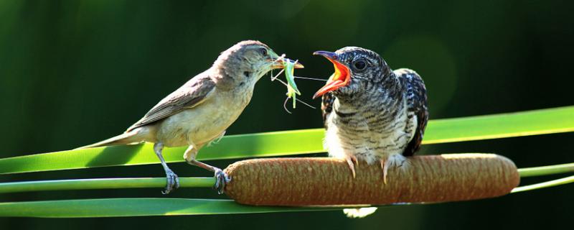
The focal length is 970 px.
- object length the brown cattail located at (369, 180): 19.0 centimeters
- the brown cattail located at (369, 180) observed depth: 64.0 centimeters
